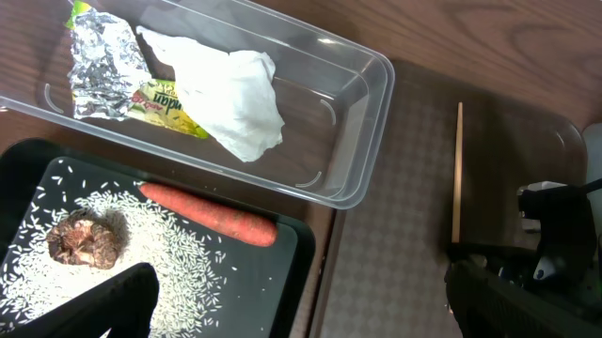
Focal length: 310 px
From which side should air be blown at the foil wrapper to move it away from the photo's middle, left or right?
Right.
If the image were spun half a turn in its own plane, would the foil wrapper lie to the right or left of the carrot?
Right.
Rotate this image 180 degrees: would the carrot then appear lower than the white tissue?
No.
